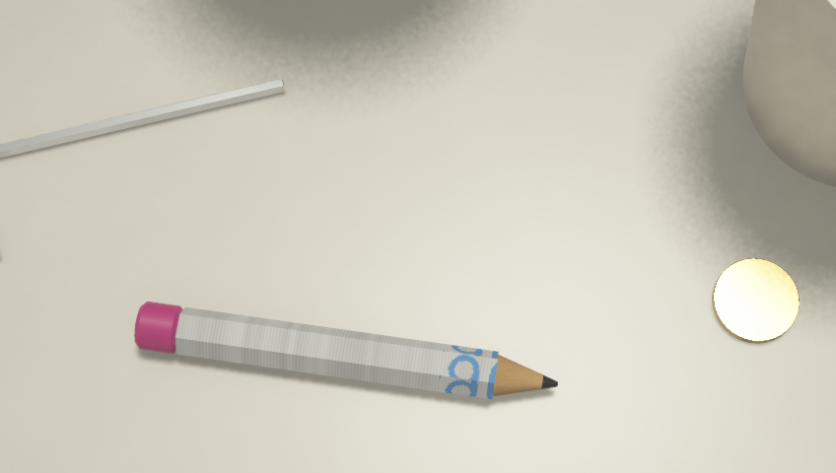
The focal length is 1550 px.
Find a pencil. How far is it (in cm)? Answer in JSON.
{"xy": [332, 352], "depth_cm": 32.9}
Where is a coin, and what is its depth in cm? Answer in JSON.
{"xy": [755, 301], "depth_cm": 34.0}
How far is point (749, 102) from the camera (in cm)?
34.9
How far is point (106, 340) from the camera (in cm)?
34.1
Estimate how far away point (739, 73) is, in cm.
35.7
